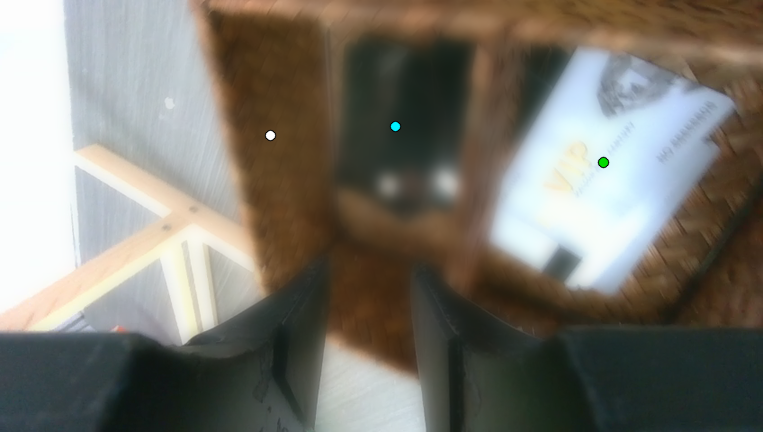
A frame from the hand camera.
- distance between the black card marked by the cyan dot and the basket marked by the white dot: 6.4cm.
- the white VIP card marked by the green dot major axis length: 10.7cm.
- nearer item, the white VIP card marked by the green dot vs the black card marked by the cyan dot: The white VIP card.
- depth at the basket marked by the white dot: 17.7cm.
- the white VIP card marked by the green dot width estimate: 6.9cm.
